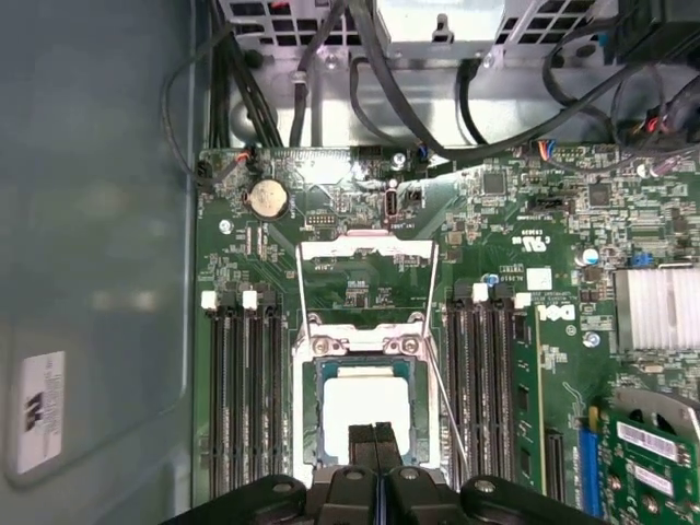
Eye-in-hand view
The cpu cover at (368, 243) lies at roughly 233 mm from the camera.
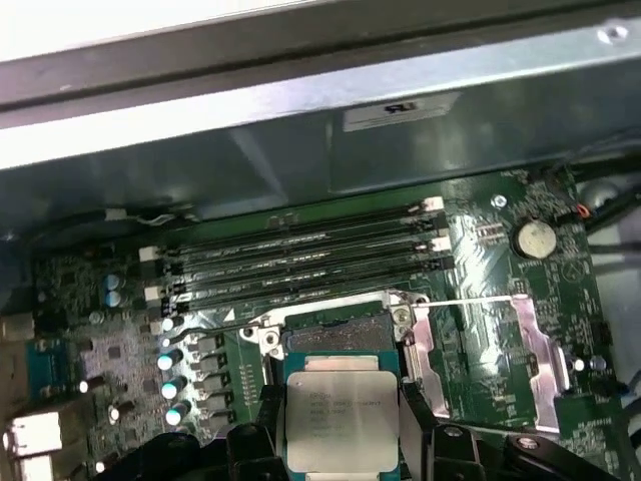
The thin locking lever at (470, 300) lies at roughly 214 mm from the camera.
